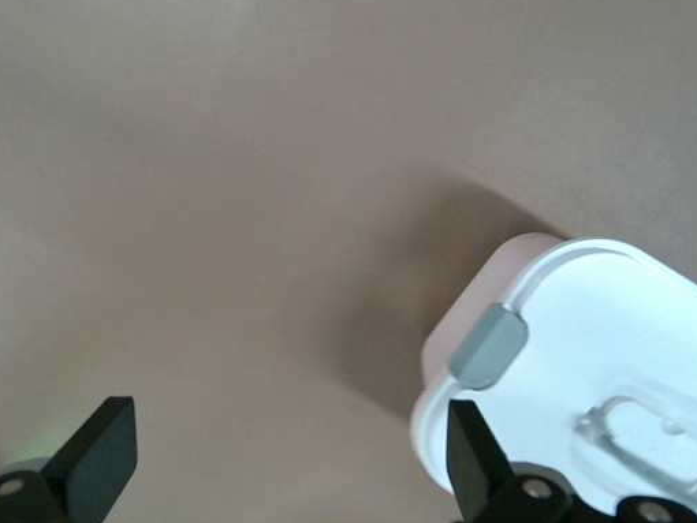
If the hand keeps moving straight where it points, how far until the fingertips are level with the lid at x=627, y=391? Use cm.
22.8

Can you confirm the lid at x=627, y=391 lies to the right of the end effector?
Yes

